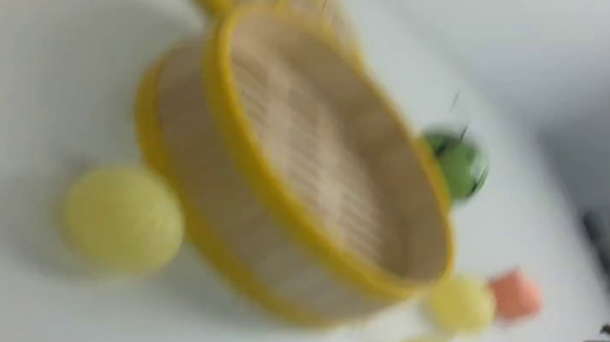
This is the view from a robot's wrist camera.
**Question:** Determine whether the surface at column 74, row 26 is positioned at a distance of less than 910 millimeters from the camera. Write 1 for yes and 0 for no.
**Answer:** 1

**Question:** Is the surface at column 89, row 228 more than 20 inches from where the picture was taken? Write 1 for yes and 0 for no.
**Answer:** 0

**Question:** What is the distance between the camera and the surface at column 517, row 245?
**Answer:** 94.2 centimeters.

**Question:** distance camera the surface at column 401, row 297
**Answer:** 41.1 centimeters.

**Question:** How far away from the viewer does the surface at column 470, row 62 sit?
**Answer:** 109.2 centimeters.

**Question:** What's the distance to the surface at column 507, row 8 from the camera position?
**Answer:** 101.2 centimeters.

